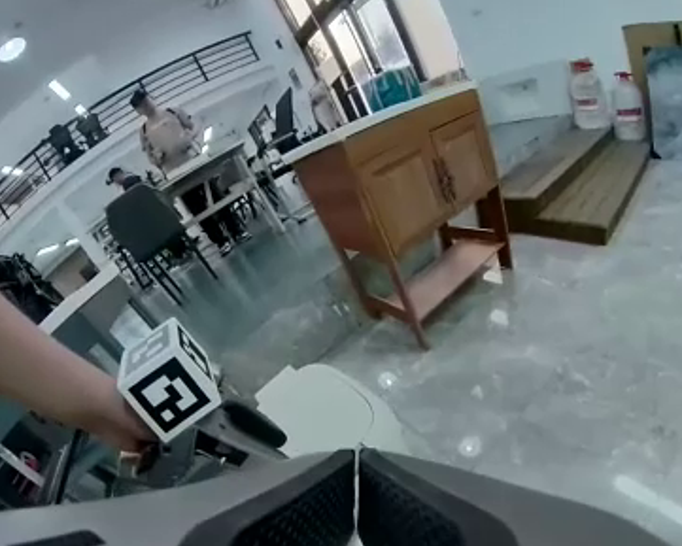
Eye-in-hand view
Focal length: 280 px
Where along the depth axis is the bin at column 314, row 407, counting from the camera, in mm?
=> Roughly 465mm from the viewpoint.
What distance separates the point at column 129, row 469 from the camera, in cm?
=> The depth is 21.5cm.
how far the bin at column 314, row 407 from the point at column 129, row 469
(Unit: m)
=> Somewhere around 0.307m.
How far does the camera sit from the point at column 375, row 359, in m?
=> About 1.048m from the camera.
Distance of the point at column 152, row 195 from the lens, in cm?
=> 156.0cm or so.
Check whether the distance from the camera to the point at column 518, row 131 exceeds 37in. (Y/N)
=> Y
